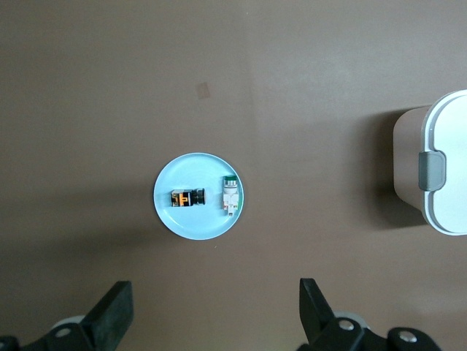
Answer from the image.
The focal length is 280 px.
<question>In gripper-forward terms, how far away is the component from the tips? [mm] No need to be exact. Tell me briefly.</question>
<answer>Close to 405 millimeters.</answer>
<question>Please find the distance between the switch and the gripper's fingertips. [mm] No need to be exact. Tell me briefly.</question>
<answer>I estimate 411 millimeters.</answer>
